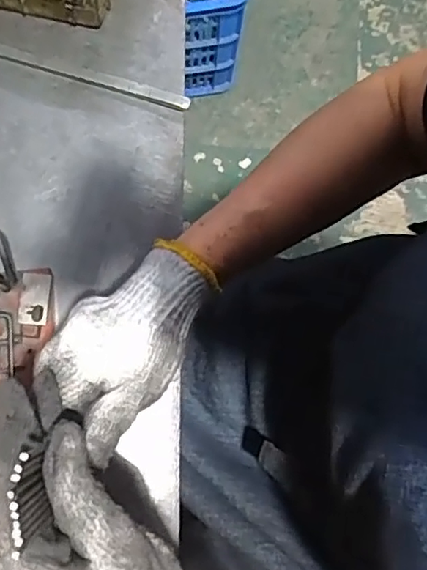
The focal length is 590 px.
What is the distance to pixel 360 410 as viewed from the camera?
323 millimetres

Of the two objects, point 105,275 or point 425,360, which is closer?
point 425,360

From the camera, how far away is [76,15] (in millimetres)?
456

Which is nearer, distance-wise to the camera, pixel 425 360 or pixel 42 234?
pixel 425 360

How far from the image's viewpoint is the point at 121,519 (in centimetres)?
26.5

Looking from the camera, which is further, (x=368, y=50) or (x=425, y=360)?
(x=368, y=50)

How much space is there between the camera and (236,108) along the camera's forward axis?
1.225m

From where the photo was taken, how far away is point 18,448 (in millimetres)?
249

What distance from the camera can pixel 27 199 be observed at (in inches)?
17.52

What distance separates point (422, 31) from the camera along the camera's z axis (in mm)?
1246

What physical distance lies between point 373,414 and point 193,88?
1.002 m

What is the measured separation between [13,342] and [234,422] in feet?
0.732

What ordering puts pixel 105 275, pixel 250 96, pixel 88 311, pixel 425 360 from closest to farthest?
pixel 425 360, pixel 88 311, pixel 105 275, pixel 250 96

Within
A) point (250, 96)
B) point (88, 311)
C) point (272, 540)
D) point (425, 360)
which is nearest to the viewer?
point (425, 360)

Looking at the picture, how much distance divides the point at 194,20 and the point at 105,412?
858 mm

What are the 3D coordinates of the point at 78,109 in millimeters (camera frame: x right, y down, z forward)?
(-110, -142, 459)

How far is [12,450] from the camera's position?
0.815 feet

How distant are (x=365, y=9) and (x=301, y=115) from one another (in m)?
0.281

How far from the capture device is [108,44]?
47.0 cm

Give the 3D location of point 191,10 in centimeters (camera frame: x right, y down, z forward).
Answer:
(-3.8, -46.0, 95.7)

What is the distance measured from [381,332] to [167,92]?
0.257 metres

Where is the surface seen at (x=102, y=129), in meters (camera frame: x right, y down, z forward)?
(-0.089, -0.125, 0.459)

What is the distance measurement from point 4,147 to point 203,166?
2.530 ft
